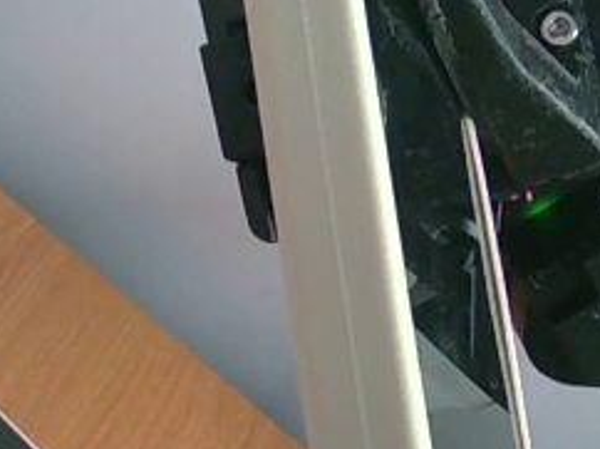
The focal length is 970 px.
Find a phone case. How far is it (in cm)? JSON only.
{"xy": [328, 179], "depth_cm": 9.5}
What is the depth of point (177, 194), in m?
0.737
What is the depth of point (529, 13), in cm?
17.3
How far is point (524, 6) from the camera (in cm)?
17.3
